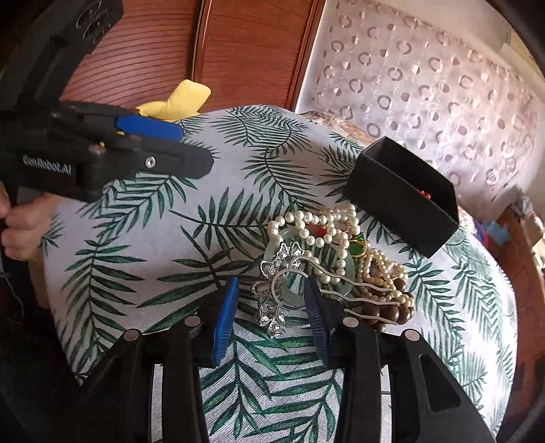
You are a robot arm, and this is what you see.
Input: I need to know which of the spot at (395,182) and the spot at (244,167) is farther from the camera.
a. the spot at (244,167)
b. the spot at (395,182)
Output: a. the spot at (244,167)
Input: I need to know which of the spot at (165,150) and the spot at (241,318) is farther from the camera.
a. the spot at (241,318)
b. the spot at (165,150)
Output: a. the spot at (241,318)
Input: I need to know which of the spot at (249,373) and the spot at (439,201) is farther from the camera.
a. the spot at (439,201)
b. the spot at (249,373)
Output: a. the spot at (439,201)
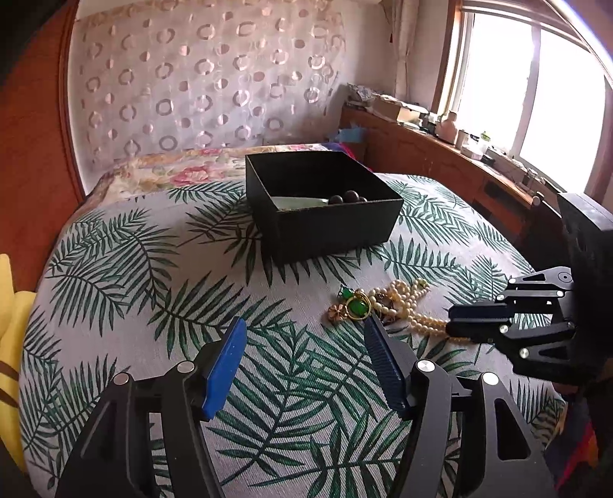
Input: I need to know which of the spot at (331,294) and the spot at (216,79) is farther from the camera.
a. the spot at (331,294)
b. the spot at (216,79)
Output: b. the spot at (216,79)
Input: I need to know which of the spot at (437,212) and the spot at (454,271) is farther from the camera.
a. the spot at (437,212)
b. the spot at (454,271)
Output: a. the spot at (437,212)
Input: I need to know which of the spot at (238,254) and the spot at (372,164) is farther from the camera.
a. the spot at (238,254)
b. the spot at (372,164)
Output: b. the spot at (372,164)
